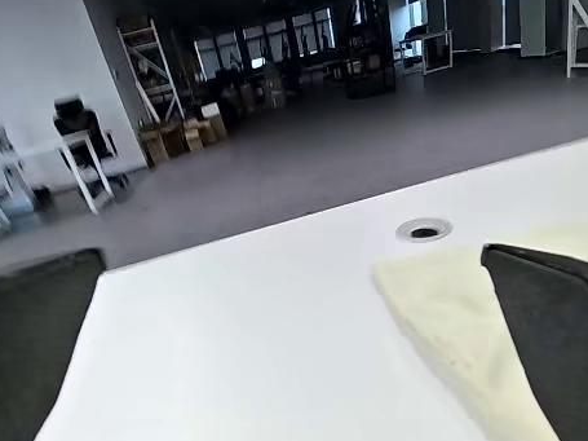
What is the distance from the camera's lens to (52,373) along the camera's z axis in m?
0.08

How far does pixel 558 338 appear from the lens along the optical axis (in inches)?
2.57

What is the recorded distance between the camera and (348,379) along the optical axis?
0.28 meters

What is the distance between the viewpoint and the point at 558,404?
0.215 feet

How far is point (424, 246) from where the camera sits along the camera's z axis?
449 millimetres

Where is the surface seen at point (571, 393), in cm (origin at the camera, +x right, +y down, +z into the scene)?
(4.8, 3.0, 6.2)

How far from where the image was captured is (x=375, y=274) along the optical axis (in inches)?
16.55

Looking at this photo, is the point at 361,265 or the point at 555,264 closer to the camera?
the point at 555,264

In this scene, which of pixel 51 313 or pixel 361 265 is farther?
pixel 361 265

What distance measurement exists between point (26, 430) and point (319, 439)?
8.39 inches

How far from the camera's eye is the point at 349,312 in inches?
14.50

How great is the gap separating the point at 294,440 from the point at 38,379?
21.5 cm

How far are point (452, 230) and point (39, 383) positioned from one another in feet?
1.50

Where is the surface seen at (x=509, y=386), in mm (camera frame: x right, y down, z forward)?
(137, 105, 232)

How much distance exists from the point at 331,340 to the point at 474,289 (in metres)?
0.14

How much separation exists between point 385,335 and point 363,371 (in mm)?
44

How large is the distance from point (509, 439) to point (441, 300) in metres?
0.15

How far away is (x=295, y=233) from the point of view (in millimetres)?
631

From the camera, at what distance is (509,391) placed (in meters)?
0.23

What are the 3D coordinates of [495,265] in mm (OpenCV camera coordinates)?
(47, 11, 88)
